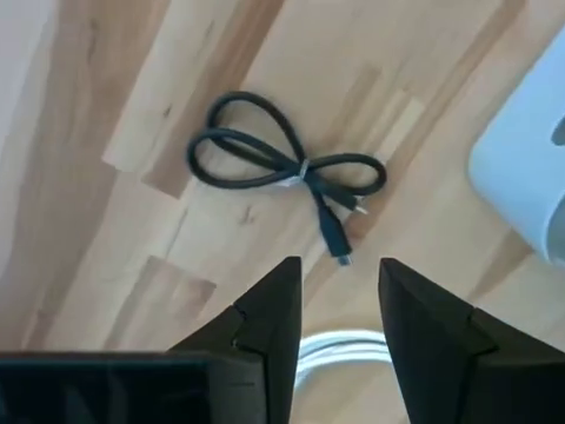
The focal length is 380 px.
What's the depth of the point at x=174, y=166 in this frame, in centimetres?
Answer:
20.9 centimetres
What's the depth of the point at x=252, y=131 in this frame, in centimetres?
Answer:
20.2 centimetres
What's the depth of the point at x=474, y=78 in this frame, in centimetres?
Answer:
19.5 centimetres
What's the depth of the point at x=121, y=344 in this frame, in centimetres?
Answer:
25.6 centimetres
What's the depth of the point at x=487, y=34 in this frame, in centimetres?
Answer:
18.6 centimetres
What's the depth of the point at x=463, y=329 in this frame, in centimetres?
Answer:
6.4 centimetres
